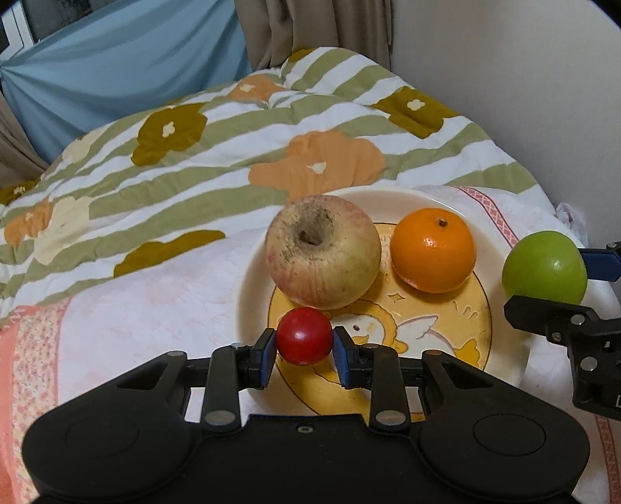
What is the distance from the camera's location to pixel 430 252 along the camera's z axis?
0.563ft

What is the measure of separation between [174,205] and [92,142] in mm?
629

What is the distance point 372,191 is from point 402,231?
0.055 metres

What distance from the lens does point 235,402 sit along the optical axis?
0.070m

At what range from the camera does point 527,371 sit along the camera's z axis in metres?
0.159

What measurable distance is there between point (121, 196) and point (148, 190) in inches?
3.17

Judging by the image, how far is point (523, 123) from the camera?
594mm

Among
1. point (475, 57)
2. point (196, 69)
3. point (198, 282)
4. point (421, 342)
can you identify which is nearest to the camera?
point (421, 342)

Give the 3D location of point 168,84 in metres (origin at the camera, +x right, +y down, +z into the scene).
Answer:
(-0.621, -0.834, 1.000)

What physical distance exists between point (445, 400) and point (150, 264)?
0.545 metres

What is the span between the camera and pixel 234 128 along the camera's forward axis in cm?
63.1

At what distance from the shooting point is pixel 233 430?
0.191ft

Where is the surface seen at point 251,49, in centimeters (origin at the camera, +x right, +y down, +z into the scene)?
(-21.8, -88.2, 90.1)

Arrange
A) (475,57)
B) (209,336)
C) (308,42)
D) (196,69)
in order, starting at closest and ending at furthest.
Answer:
(209,336) < (475,57) < (308,42) < (196,69)

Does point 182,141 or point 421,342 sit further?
point 182,141

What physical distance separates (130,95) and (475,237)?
1.422 m

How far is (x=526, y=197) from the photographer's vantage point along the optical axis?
0.446 m

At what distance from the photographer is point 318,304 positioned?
0.172m

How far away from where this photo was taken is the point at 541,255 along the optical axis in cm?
11.0

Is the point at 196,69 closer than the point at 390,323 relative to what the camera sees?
No

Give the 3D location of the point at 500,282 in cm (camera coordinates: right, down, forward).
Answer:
(14.3, 0.9, 17.9)

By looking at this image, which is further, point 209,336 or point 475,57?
point 475,57

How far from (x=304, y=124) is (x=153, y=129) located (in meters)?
0.460
